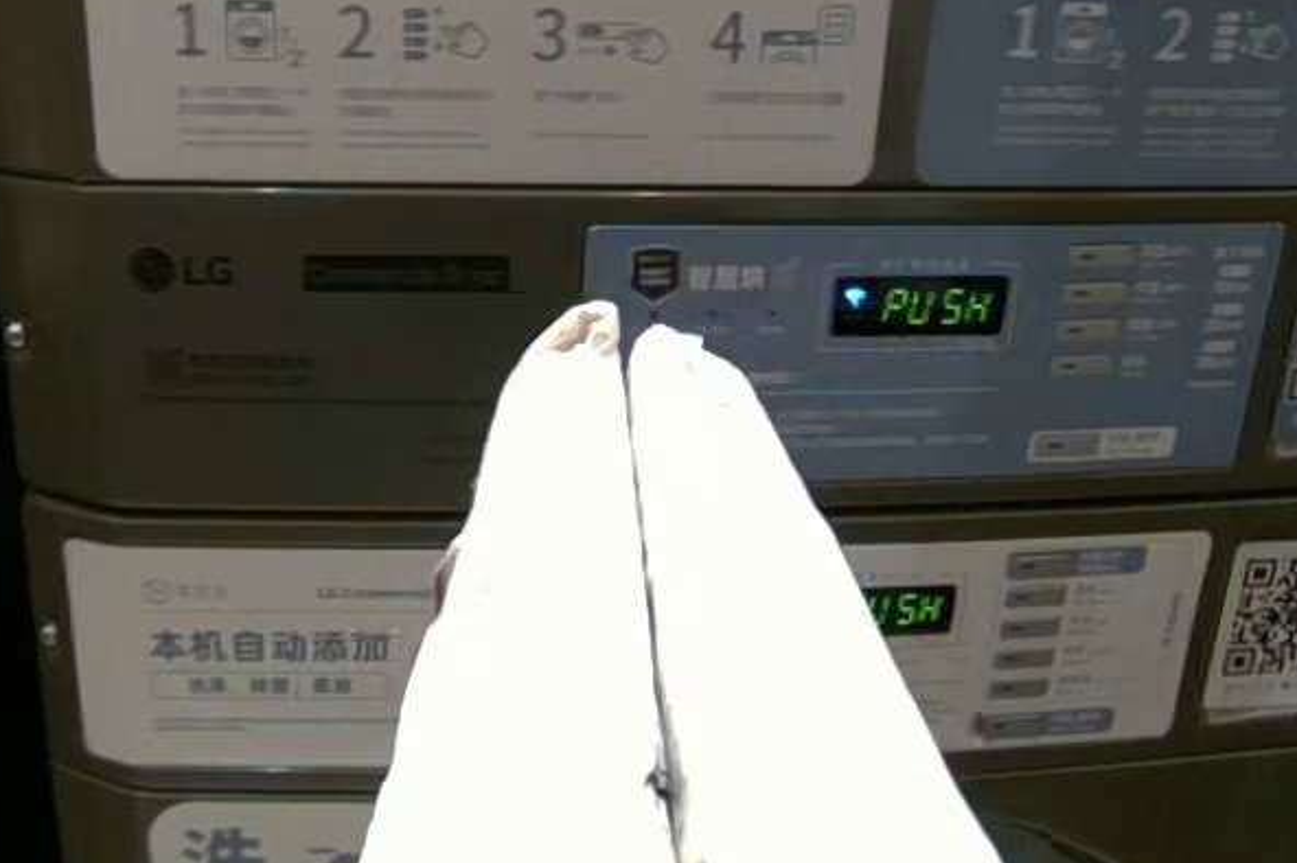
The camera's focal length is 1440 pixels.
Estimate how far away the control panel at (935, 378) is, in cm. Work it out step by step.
Actual size ≈ 10.4 cm
Endpoints: (935, 226), (935, 482)
Apparent size = 482 - 226 = 256 px
Depth = focal length × actual size / apparent size = 1440 × 10.4 / 256 = 58.5 cm
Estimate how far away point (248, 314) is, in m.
0.533
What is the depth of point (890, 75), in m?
0.515
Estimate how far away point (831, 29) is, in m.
0.508
